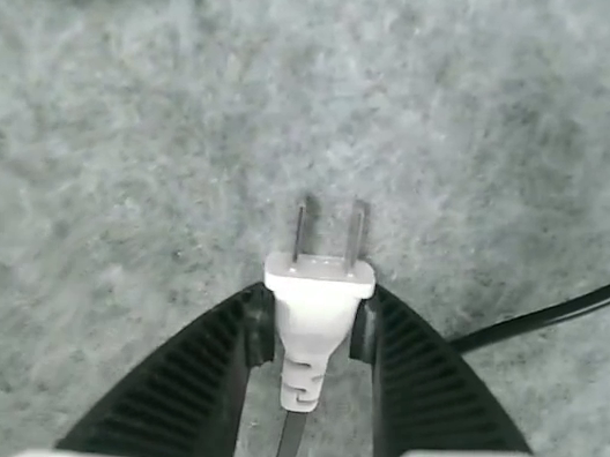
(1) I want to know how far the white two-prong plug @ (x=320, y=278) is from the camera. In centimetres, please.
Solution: 11.3 centimetres
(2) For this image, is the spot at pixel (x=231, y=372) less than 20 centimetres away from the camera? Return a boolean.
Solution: true
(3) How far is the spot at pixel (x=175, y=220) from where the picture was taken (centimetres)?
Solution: 11.5 centimetres
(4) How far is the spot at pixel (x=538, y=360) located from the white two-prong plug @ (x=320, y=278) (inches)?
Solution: 2.7 inches
